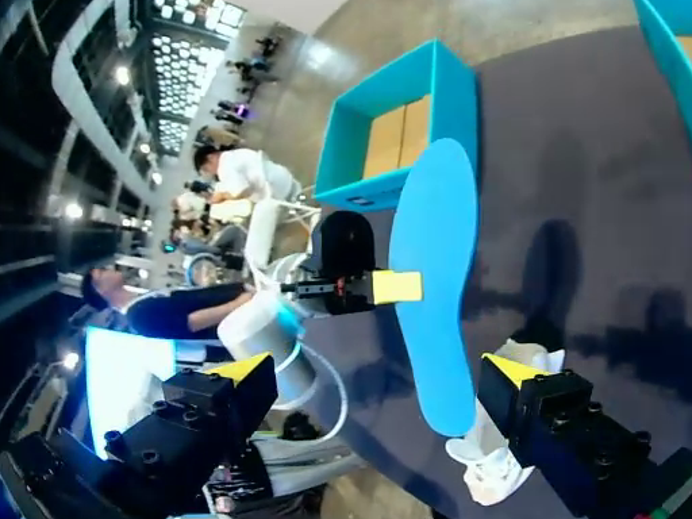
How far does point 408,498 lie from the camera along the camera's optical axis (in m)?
1.273

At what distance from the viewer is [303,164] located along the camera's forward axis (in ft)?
10.755

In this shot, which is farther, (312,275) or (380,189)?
(380,189)

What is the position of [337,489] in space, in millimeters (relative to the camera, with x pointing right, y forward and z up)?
(-145, 1864, -1982)

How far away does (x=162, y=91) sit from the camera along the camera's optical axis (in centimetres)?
528.4

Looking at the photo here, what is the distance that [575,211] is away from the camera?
0.311 m

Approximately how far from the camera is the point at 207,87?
226.65 inches

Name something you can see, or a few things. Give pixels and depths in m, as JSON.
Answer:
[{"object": "insole", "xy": [434, 275], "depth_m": 0.202}]

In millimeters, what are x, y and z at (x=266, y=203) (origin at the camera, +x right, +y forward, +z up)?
(-504, 1730, 350)

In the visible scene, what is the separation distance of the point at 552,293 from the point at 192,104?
8103mm

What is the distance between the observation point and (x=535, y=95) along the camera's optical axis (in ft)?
1.206

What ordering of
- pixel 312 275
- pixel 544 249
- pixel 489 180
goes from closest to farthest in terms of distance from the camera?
pixel 312 275
pixel 544 249
pixel 489 180

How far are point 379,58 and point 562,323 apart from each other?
115.51 inches

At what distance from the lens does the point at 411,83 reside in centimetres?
56.1

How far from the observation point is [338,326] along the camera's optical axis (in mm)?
772

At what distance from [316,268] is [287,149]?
4060 mm

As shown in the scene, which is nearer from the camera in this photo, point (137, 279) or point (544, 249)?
point (544, 249)

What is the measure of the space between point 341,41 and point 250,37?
12.320 feet
